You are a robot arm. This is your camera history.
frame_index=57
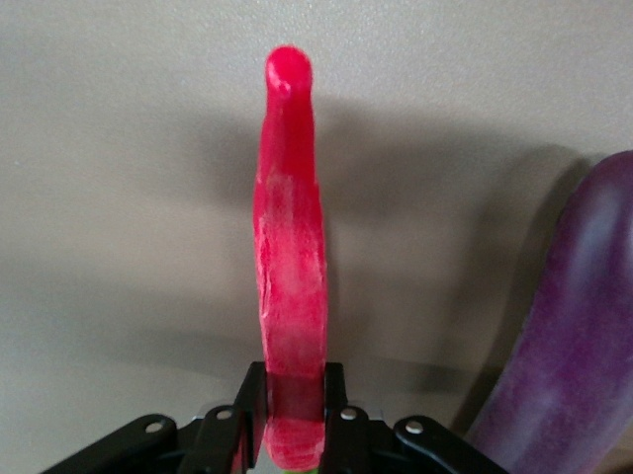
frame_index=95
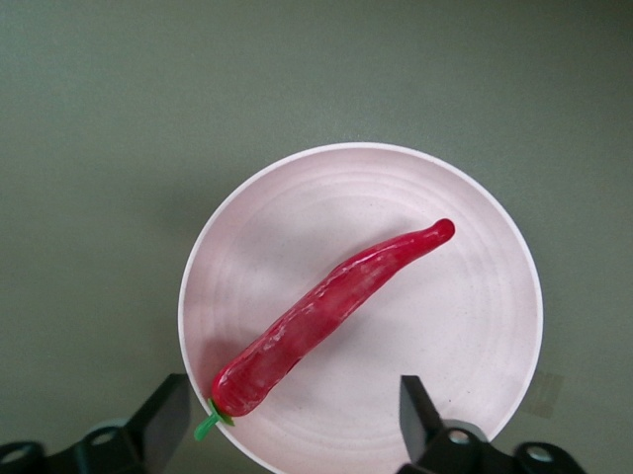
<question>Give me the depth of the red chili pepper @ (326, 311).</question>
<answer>20.5 cm.</answer>
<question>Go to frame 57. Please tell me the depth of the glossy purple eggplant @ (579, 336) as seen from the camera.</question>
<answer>12.1 cm.</answer>
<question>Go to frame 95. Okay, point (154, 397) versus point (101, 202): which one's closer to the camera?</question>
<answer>Point (154, 397).</answer>
